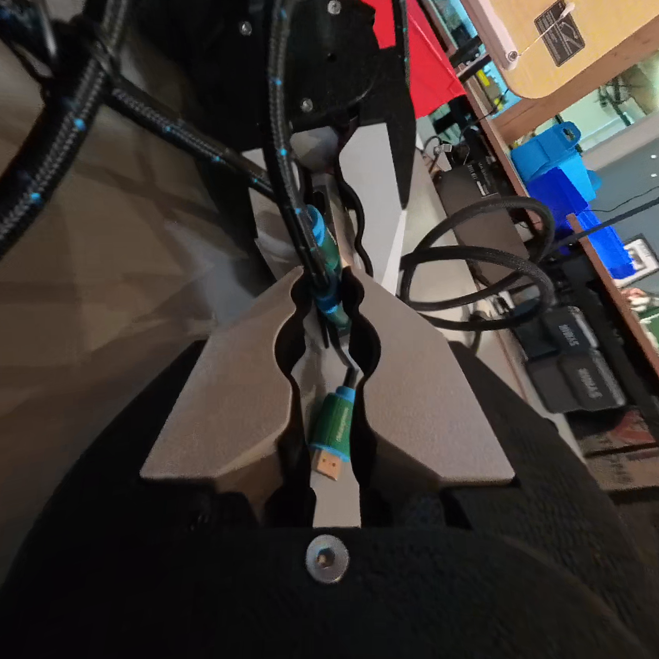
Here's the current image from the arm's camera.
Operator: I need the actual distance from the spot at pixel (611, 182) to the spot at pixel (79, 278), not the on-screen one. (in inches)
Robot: 172.7 in
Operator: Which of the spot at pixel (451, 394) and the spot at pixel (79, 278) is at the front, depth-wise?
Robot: The spot at pixel (451, 394)
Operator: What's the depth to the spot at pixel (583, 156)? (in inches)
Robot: 132.7 in
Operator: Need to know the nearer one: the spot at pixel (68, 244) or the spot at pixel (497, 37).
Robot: The spot at pixel (68, 244)
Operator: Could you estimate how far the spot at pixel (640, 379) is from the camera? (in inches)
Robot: 54.3 in
